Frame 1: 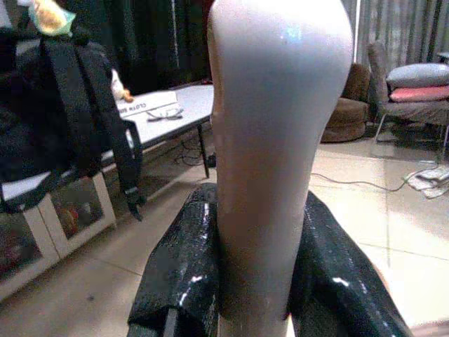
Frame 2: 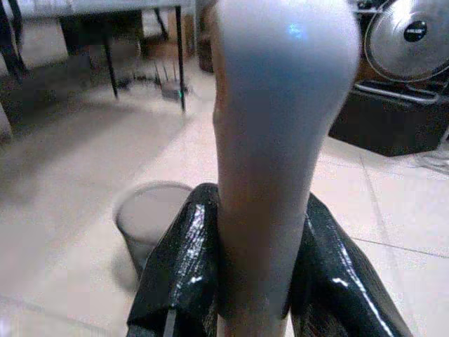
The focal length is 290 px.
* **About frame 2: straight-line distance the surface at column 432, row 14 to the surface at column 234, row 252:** 1606 mm.
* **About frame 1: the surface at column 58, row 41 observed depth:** 511 mm.
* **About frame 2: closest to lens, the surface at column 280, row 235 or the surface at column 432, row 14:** The surface at column 280, row 235.
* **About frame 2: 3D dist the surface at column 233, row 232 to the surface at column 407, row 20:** 1602 mm.
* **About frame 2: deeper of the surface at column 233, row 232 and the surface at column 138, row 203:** The surface at column 138, row 203.
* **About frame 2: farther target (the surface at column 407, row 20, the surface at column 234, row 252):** The surface at column 407, row 20.
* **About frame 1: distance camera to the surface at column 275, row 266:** 63 mm.
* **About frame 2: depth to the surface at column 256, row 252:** 58 mm.
